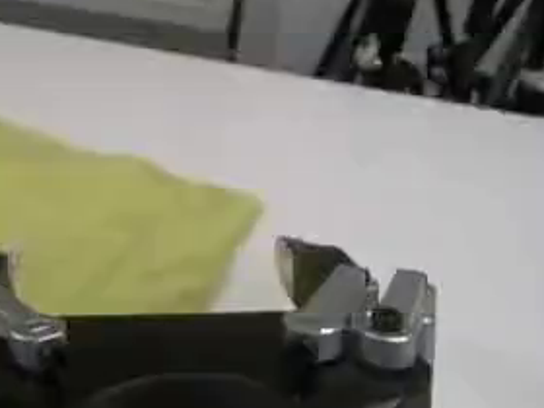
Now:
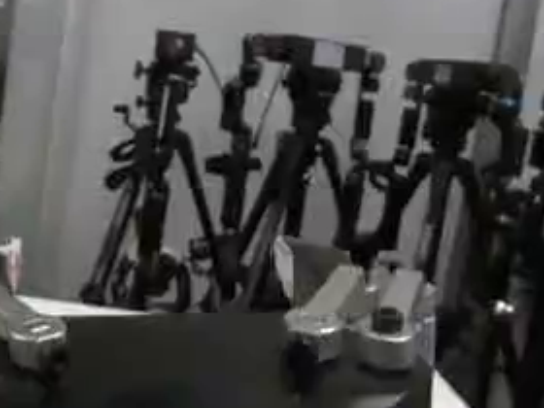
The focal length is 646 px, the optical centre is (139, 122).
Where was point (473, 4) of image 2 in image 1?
out of view
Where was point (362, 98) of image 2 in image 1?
out of view
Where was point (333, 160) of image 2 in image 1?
out of view
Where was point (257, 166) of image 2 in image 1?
out of view
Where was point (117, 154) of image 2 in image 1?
out of view
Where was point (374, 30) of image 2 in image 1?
out of view
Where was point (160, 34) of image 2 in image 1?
out of view
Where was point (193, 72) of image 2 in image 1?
out of view
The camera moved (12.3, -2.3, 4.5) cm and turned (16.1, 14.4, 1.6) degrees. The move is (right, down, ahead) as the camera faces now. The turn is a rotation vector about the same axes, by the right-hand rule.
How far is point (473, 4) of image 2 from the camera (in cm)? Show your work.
Match in image 1: out of view, so can't triangulate
Depth by eye ≈ 156.4 cm
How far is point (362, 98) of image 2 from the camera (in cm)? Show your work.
Match in image 1: out of view, so can't triangulate
Depth by eye ≈ 125.3 cm
